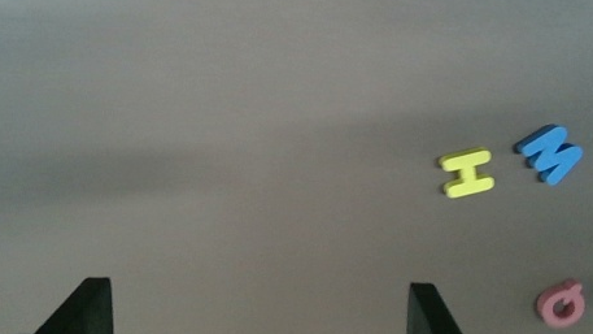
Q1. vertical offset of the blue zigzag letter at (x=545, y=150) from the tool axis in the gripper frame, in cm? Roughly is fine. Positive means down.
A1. -2

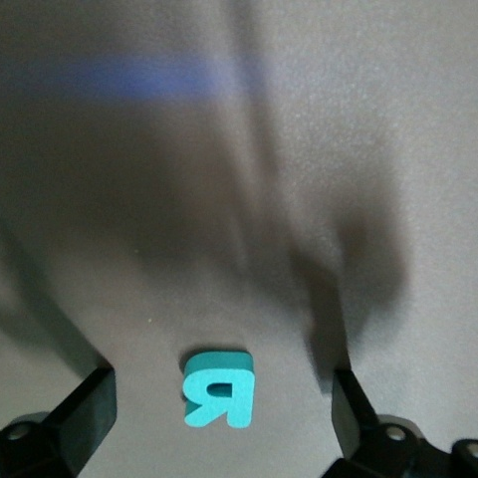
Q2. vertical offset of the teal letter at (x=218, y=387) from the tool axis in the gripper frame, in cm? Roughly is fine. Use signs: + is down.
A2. -1

